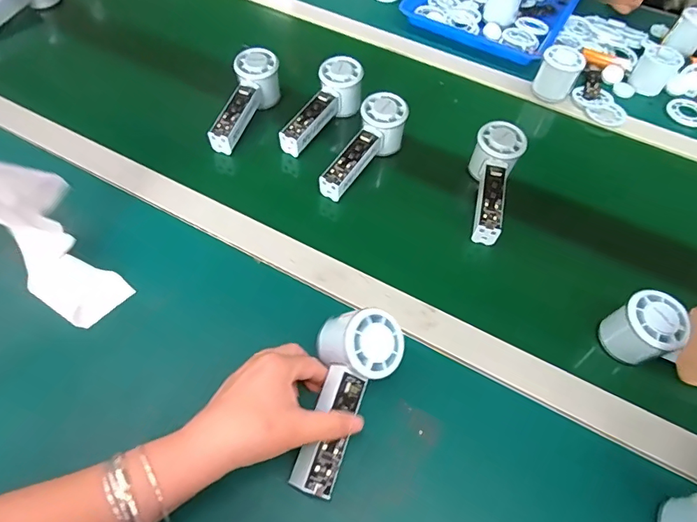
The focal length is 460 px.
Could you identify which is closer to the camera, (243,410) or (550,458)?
(243,410)

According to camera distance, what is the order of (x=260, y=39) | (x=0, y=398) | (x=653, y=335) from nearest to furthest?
(x=653, y=335) < (x=0, y=398) < (x=260, y=39)

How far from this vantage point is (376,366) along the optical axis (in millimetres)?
380

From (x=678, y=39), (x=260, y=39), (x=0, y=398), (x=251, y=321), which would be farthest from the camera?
(x=260, y=39)

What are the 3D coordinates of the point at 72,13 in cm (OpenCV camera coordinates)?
(-71.0, -63.8, 117.7)

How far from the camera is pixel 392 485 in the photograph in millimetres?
431

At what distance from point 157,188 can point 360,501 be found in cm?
39.9

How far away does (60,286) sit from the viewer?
450 millimetres

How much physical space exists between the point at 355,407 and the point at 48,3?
32.27 inches

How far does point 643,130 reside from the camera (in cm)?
65.1

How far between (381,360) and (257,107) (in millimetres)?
410

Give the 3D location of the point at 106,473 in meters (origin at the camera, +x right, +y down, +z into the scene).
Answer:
(-0.163, 0.144, 0.308)

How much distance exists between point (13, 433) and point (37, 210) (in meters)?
0.259

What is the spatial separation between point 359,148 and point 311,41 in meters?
0.748

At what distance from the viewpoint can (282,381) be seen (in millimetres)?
349

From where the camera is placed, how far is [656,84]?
2.304 ft

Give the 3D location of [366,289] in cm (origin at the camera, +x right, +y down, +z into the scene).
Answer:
(1.9, 3.0, 47.3)

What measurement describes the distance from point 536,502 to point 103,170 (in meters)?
0.577

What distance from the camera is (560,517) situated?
406 millimetres

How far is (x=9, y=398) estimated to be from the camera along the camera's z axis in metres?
0.500

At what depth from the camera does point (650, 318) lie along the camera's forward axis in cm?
41.7

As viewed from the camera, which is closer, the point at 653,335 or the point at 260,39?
the point at 653,335

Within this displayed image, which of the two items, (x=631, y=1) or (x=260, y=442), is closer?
(x=260, y=442)
